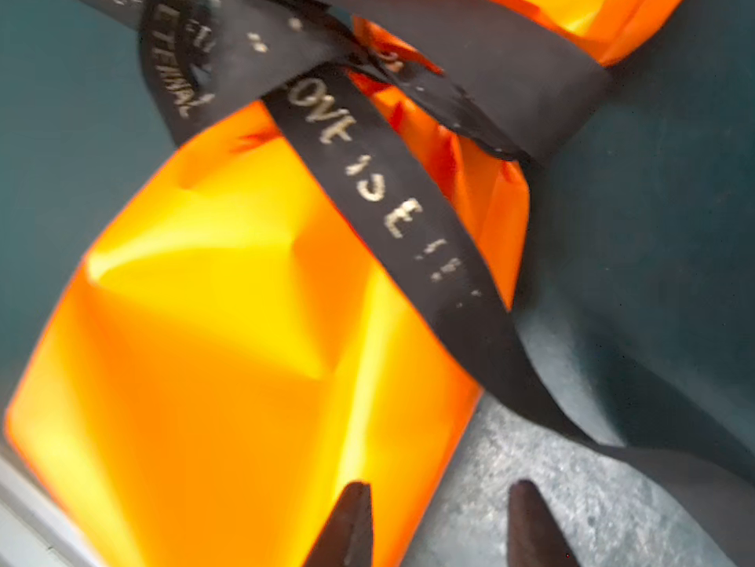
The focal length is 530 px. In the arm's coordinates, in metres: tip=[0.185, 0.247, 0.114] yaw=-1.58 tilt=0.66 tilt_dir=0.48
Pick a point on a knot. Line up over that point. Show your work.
Knot: at (351, 40)
Spot straight below the gripper: (517, 390)
Gap right in the image ≈ -0.031 m
Gap up in the image ≈ 0.100 m
Image right, in the arm's axes = (cos(yaw), sin(yaw)) = (cos(-1.58), sin(-1.58)) = (-0.009, -1.000)
Image up, in the arm's axes = (-sin(yaw), cos(yaw)) = (1.000, -0.009)
Move = gap right * image right + gap up * image up = -0.031 * (-0.009, -1.000) + 0.100 * (1.000, -0.009) = (0.100, 0.030) m
Target = tip + move = (0.185, 0.247) + (0.100, 0.030) = (0.285, 0.277) m
Distance to move = sqrt(0.100^2 + 0.030^2) = 0.104 m
Lined up to begin with (within 0.02 m)? 0.104 >= 0.02, so no
